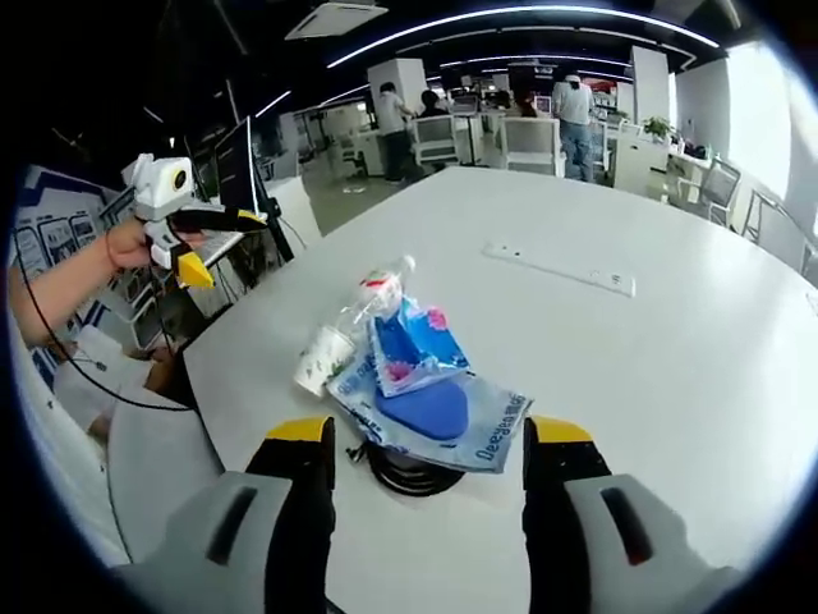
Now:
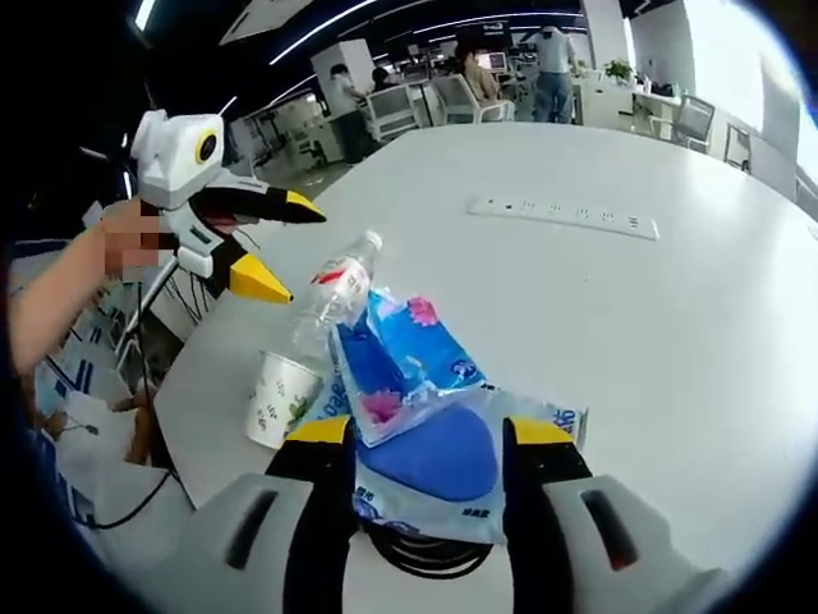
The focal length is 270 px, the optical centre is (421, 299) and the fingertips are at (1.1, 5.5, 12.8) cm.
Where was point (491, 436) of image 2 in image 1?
[467, 403]
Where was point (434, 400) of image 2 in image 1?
[435, 372]
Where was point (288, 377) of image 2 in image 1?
[336, 344]
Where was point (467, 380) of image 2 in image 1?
[458, 365]
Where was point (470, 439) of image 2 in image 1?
[454, 402]
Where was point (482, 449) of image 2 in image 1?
[460, 409]
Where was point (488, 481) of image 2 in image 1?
[461, 429]
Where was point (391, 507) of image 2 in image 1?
[392, 437]
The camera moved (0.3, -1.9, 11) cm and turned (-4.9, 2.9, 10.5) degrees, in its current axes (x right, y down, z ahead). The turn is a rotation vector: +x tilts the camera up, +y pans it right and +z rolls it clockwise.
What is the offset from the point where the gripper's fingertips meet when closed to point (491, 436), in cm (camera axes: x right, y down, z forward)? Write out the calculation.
Match in image 1: (467, 403)
Lens distortion: too large to triangulate
Depth by eye ≈ 16.2 cm
Right of the camera ≈ 4.8 cm
Down from the camera ≈ 9.3 cm
Offset = (right, down, depth) - fingertips = (4.8, 9.3, 16.2) - (1.1, 5.5, 12.8) = (3.7, 3.8, 3.4) cm
Between the fingers? no
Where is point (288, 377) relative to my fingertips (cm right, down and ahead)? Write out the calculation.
Match in image 1: (336, 344)
Lens distortion: too large to triangulate
Depth by eye ≈ 20.5 cm
Right of the camera ≈ -11.4 cm
Down from the camera ≈ 6.7 cm
Offset = (right, down, depth) - fingertips = (-11.4, 6.7, 20.5) - (1.1, 5.5, 12.8) = (-12.5, 1.2, 7.7) cm
Between the fingers? no
